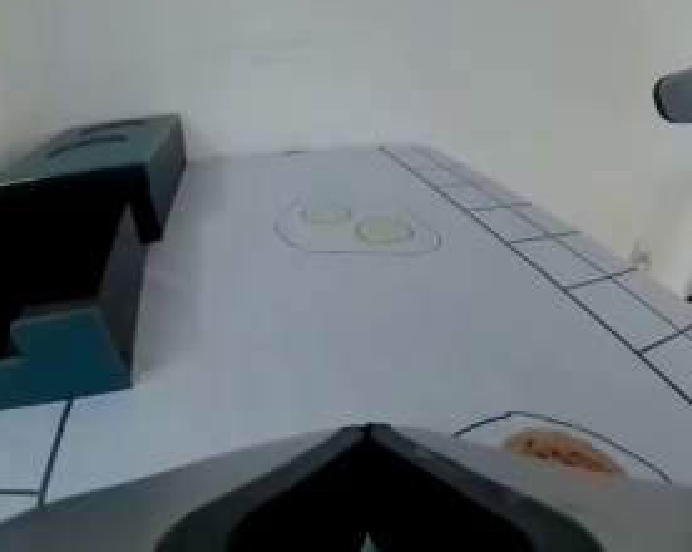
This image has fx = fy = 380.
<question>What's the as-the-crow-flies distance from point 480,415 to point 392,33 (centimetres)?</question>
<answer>~52.4 centimetres.</answer>
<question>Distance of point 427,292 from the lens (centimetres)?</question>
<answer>~26.6 centimetres.</answer>
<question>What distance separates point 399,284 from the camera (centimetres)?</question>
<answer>~27.3 centimetres.</answer>
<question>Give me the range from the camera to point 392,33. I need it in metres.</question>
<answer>~0.487 metres.</answer>
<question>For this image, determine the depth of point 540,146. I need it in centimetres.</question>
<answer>~64.8 centimetres.</answer>
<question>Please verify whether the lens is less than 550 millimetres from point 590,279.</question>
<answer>Yes.</answer>
